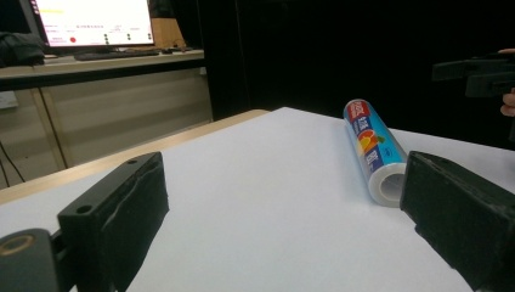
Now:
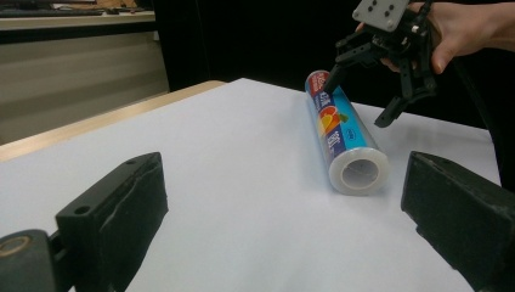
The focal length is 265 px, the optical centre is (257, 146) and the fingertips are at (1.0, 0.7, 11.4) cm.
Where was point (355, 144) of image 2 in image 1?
[391, 160]
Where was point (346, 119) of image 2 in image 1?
[383, 140]
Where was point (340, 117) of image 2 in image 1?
[378, 138]
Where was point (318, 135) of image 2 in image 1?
[357, 155]
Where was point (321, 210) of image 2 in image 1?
[359, 219]
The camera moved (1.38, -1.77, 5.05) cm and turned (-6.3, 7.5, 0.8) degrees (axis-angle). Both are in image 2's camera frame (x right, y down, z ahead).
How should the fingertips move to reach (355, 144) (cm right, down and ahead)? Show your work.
In image 1: (391, 160)
Lens distortion: small
Corrected for the turn = (391, 160) rotated by (6.3, -7.5, -0.8) degrees = (350, 129)
Shift in y = 129 - 144 = -15 px
Pixels from centre = 129 - 146 = -17 px
Depth = (focal length * move down - pixels from centre * move ahead) / shift = (265 * (-1.77) - (-17) * 5.05) / (-15) = (-469.05 - (-85.85)) / (-15) = -383.2 / (-15) = 25.5 cm
Right of the camera = (x - centre x) * depth / focal length = (355 - 257) * 25.5 / 265 = 9.4 cm
Down from the camera = (y - centre y) * depth / focal length = (144 - 146) * 25.5 / 265 = -0.2 cm
Offset = (right, down, depth) - fingertips = (9.4, -0.2, 25.5) - (1.0, 0.7, 11.4) = (8.4, -0.9, 14.1) cm
Between the fingers? no
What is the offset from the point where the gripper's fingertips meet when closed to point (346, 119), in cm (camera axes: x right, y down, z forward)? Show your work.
In image 1: (383, 140)
Lens distortion: small
Corrected for the turn = (383, 140) rotated by (6.3, -7.5, -0.8) degrees = (343, 110)
Shift in y = 110 - 119 = -9 px, too small to triangulate
Depth: about 30.5 cm
Right of the camera = (x - centre x) * depth / focal length = (346 - 257) * 30.5 / 265 = 10.2 cm
Down from the camera = (y - centre y) * depth / focal length = (119 - 146) * 30.5 / 265 = -3.1 cm
Offset = (right, down, depth) - fingertips = (10.2, -3.1, 30.5) - (1.0, 0.7, 11.4) = (9.2, -3.8, 19.1) cm
Between the fingers? no
